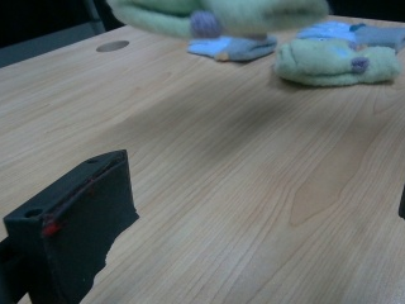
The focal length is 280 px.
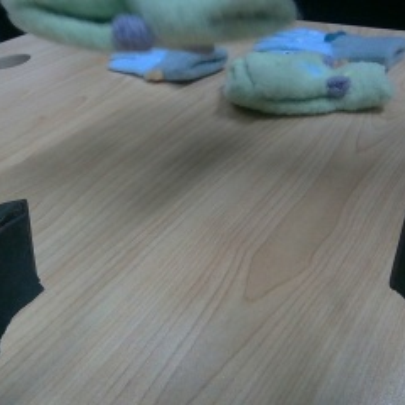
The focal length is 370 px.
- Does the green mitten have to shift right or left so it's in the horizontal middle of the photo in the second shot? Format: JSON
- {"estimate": "left"}
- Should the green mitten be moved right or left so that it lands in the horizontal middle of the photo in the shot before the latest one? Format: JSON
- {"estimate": "left"}
